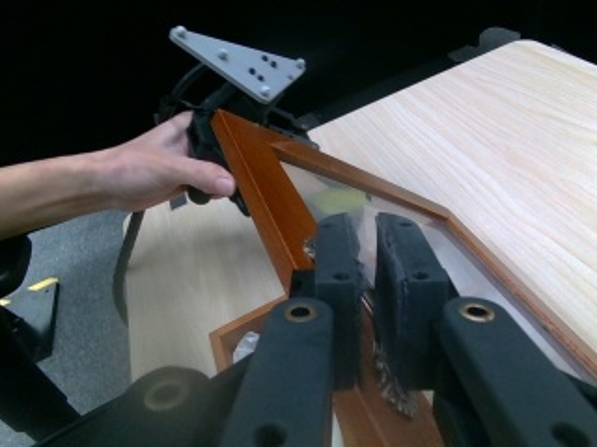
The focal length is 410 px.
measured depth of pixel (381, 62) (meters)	1.09
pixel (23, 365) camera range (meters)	0.47
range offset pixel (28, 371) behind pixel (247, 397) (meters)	0.42
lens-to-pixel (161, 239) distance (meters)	0.48
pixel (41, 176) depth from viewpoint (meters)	0.35
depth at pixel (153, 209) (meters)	0.52
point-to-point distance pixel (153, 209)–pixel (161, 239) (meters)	0.06
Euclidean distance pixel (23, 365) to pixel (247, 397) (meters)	0.52
